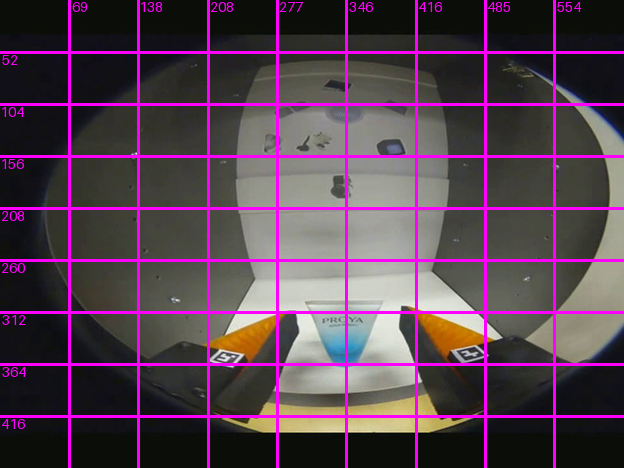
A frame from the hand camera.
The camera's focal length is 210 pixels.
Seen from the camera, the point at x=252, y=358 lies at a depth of 7.9 cm.
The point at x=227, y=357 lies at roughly 7.2 cm from the camera.
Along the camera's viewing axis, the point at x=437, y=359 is 6.3 cm out.
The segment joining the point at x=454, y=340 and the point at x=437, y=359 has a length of 2.1 cm.
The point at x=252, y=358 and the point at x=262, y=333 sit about 3.2 cm from each other.
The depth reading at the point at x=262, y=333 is 11.2 cm.
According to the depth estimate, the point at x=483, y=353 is 5.1 cm from the camera.
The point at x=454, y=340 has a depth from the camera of 7.5 cm.
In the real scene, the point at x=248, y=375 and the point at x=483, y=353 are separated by 10.0 cm, point to point.
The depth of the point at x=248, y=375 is 6.3 cm.
